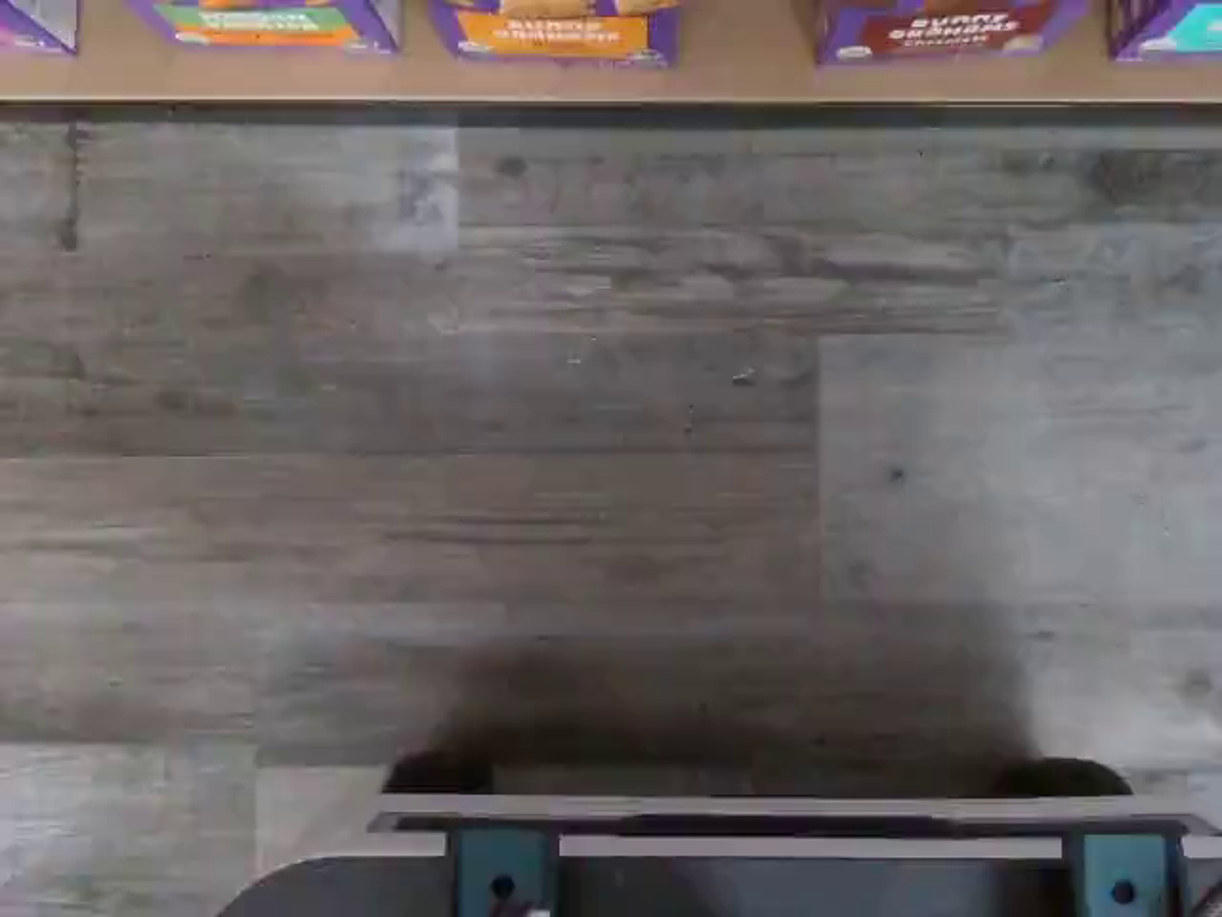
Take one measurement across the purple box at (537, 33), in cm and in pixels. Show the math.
Real size: about 13.7 cm
Edge pixels: (440, 33), (676, 33)
Size in pixels = 676 - 440 = 236 px
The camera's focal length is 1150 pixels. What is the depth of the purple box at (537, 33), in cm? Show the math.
Distance from the camera = focal length * real size / size in pixels = 1150 * 13.7 / 236 = 66.8 cm
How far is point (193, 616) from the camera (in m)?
0.800
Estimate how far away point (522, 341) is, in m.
0.792
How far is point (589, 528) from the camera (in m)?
0.792
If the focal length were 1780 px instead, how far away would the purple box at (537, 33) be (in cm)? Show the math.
Distance from the camera = focal length * real size / size in pixels = 1780 * 13.7 / 236 = 103.3 cm
